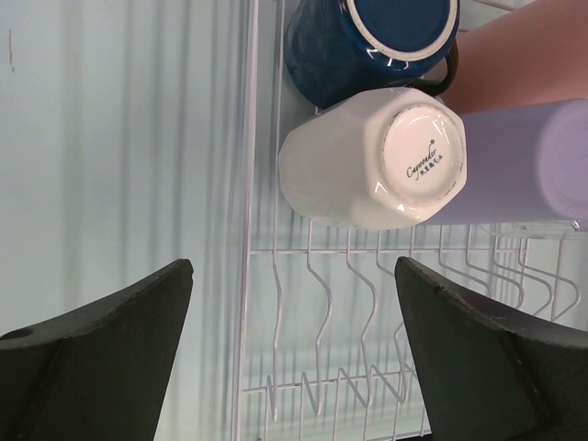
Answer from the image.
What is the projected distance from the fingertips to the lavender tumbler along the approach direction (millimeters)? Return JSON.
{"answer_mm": 56}
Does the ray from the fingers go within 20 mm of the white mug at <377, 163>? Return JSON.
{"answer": false}
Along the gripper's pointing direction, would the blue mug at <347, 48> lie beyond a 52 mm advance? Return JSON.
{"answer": true}
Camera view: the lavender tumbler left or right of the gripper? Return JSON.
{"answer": "right"}
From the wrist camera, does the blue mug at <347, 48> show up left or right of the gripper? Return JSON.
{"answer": "right"}
